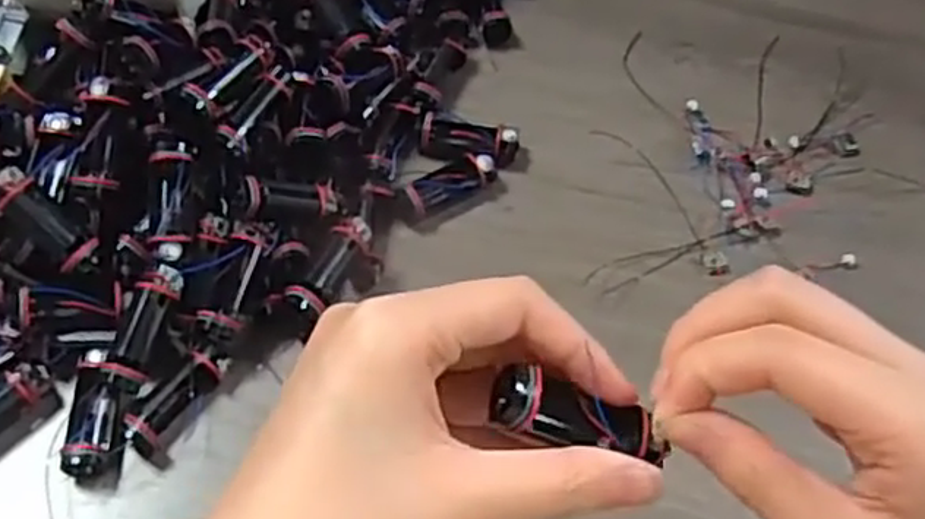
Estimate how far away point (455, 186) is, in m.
0.423
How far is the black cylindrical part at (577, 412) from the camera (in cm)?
25.3
